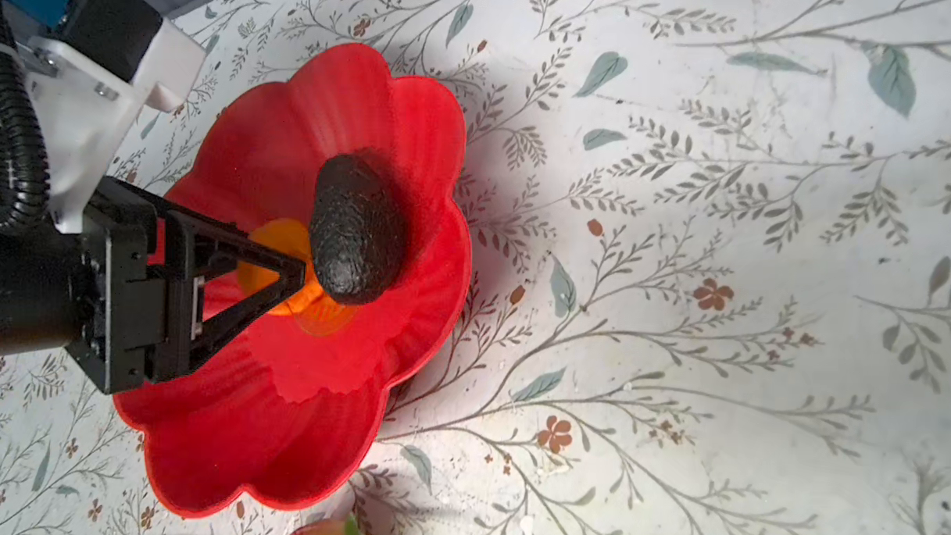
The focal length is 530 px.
Q1. How much length does the avocado have? Tell me briefly.
A1. I'd put the avocado at 78 millimetres.

Q2. Ignore everything else; how wide is the avocado? Tell me briefly.
A2. Around 52 millimetres across.

Q3. The red flower-shaped fruit bowl near <265, 428> to the avocado near <359, 230>, how far? Tell me briefly.
A3. Close to 123 millimetres.

